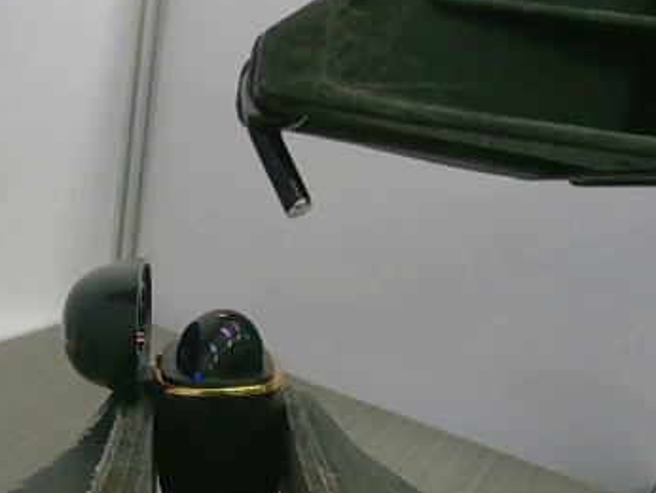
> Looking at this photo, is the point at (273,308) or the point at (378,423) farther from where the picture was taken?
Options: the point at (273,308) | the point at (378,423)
the point at (273,308)
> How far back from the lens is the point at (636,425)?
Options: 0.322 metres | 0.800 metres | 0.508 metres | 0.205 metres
0.800 metres
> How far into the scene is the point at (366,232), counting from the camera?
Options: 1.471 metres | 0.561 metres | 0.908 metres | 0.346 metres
0.908 metres
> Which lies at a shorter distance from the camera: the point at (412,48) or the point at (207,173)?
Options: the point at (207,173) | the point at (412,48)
the point at (412,48)
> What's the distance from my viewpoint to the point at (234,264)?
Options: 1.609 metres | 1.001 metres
1.001 metres
